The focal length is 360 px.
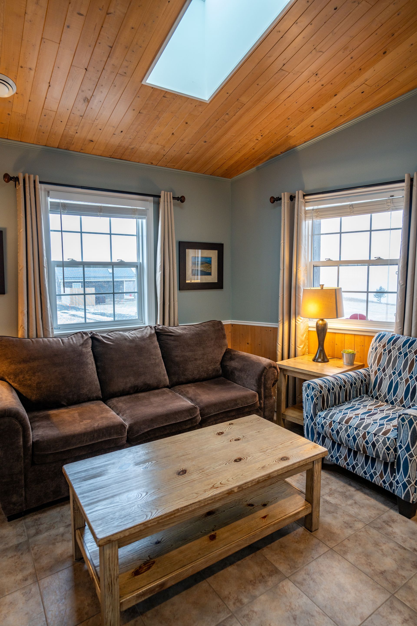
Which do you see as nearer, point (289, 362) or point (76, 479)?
point (76, 479)

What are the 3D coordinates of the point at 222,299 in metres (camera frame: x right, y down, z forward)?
(0.17, -0.16, 4.29)

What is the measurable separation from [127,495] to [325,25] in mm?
2762

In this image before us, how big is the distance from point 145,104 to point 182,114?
1.08 feet

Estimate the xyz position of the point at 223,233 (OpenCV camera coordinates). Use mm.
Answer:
(177, -948, 4250)

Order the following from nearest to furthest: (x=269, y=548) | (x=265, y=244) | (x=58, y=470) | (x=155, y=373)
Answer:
1. (x=269, y=548)
2. (x=58, y=470)
3. (x=155, y=373)
4. (x=265, y=244)

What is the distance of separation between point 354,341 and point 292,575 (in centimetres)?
206

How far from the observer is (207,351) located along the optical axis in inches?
134

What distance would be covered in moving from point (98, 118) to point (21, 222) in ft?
3.39

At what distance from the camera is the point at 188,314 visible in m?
4.01

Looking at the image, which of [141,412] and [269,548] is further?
[141,412]

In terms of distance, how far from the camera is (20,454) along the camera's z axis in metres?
2.04

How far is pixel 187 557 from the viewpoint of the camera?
1537mm

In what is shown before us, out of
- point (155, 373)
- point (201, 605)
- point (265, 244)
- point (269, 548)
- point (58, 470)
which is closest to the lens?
point (201, 605)

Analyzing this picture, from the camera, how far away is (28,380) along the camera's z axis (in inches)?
100.0

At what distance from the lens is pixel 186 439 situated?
2041mm

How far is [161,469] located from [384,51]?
112 inches

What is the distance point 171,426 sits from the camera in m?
2.58

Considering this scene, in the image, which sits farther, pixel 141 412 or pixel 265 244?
pixel 265 244

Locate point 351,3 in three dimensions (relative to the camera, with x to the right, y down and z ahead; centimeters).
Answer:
(80, -172, 199)

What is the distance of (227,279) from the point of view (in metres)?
4.32

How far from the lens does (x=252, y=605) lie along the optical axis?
4.98ft

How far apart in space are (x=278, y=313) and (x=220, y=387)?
107cm
